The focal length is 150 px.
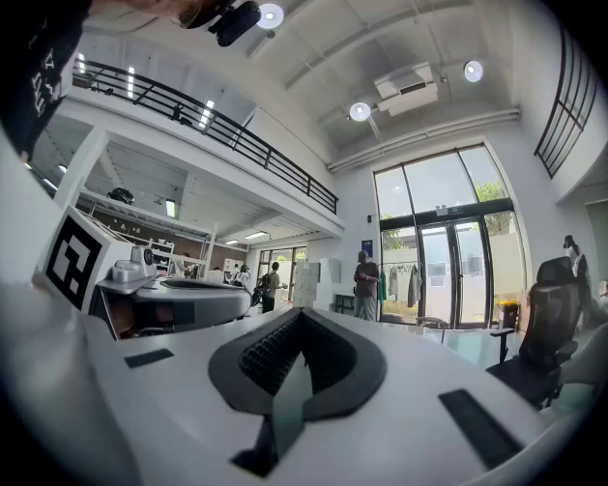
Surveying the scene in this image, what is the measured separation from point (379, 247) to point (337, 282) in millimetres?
1401

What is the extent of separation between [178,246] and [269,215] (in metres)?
4.75

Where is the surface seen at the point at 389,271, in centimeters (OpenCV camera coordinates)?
(194.3, 67.5, 304.5)

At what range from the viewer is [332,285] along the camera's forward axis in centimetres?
351.3

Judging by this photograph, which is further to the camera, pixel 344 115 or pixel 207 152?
pixel 344 115

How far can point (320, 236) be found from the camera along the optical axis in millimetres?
4579

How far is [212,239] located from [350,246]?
3273 mm

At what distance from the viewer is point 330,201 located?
168.77 inches

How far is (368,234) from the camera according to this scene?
11.811 feet

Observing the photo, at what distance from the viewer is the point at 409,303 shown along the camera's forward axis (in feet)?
7.65

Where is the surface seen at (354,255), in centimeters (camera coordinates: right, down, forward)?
(132.9, 33.7, 374.4)

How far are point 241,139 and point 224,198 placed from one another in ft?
4.24

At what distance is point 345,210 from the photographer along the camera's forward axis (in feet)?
13.93

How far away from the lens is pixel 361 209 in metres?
3.91

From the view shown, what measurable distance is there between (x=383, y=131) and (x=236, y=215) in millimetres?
5227

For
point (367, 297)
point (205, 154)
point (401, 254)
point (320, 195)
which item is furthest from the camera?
point (320, 195)

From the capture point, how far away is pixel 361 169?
4131 millimetres

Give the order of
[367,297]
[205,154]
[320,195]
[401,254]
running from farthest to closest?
[320,195]
[401,254]
[367,297]
[205,154]

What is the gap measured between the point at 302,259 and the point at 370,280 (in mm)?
3105

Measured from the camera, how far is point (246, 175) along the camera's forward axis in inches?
81.65

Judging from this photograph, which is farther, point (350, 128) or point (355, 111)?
point (350, 128)

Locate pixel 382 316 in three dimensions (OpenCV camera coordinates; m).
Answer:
(1.924, 1.829, 3.157)
